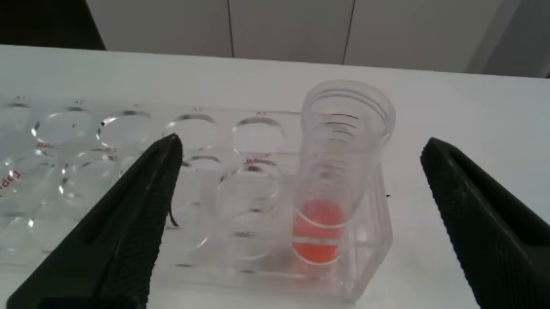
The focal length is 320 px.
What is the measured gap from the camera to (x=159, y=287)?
180 millimetres

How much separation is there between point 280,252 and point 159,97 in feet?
0.644

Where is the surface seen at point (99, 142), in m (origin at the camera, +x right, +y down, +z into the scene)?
(-0.093, -0.006, 0.165)

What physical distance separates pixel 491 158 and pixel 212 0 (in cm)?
94.4

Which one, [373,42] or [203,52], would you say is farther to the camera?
[203,52]

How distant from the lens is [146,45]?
97.9cm

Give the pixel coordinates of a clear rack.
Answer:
(83, 178)

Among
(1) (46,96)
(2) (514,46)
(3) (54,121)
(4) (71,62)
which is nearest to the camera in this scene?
(3) (54,121)

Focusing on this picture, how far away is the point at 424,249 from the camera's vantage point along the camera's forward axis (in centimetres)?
19.9

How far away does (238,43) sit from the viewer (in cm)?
111.5

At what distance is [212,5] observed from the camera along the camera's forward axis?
0.988 meters

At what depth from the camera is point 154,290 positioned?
17.8 cm

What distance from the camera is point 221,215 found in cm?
15.4

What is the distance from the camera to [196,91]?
30.8 cm

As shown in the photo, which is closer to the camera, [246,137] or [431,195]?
[246,137]

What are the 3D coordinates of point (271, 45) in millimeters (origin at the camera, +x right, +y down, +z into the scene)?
(-12, -381, 1104)

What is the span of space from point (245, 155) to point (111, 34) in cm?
94.9

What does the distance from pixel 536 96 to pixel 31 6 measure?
2856 millimetres
